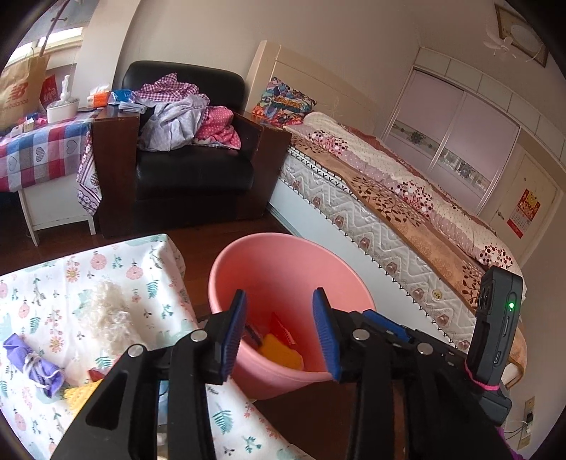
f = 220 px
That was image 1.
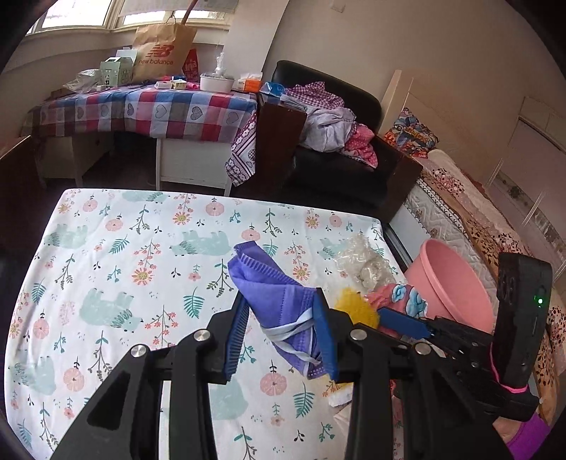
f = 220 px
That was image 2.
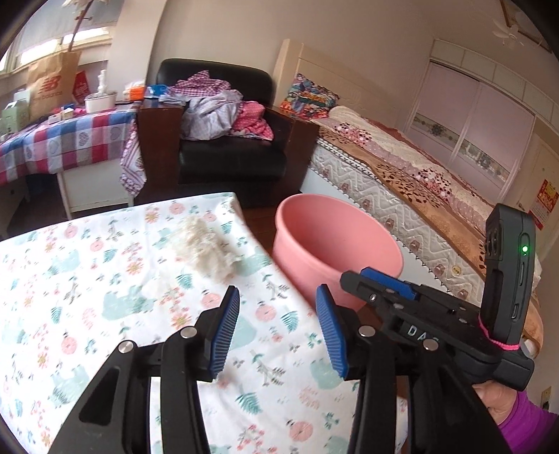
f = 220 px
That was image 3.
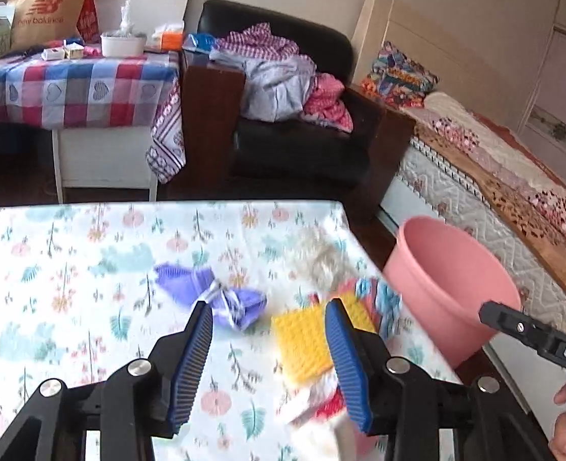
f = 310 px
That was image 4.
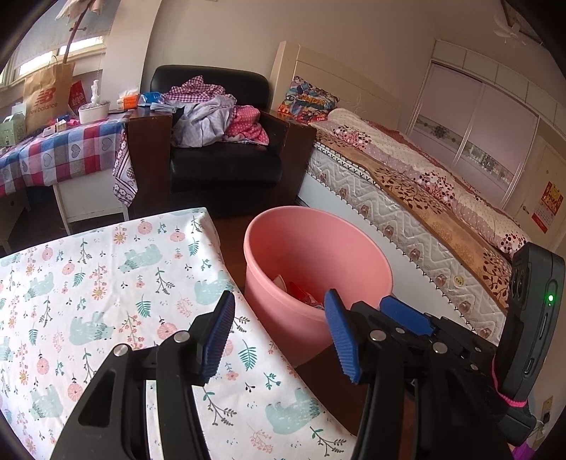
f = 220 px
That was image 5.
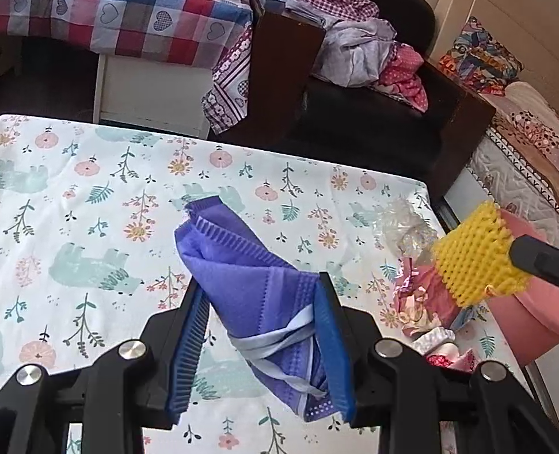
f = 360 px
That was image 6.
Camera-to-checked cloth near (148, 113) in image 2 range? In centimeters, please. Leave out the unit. 64.0
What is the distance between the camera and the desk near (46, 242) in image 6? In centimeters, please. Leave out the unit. 22.0
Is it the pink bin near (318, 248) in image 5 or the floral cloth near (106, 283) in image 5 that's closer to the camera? floral cloth
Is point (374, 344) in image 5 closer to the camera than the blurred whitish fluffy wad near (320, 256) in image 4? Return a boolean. True
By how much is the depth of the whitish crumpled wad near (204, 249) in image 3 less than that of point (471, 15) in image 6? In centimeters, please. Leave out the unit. 110.5
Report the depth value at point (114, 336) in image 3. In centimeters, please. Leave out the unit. 15.3
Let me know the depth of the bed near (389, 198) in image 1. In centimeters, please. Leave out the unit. 87.2
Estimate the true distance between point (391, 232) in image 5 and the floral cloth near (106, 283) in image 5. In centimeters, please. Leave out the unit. 94.4
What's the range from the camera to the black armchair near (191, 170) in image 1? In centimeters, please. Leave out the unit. 82.7
